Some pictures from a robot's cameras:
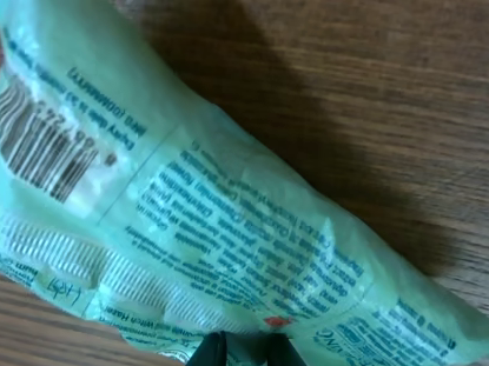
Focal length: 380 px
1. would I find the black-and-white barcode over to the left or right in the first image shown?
left
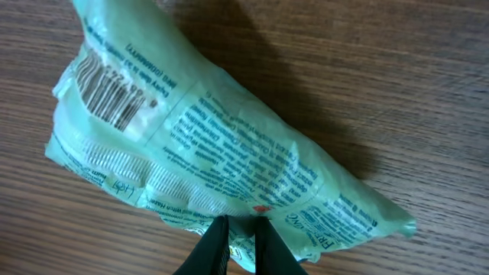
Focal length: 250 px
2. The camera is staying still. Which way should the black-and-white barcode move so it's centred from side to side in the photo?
right
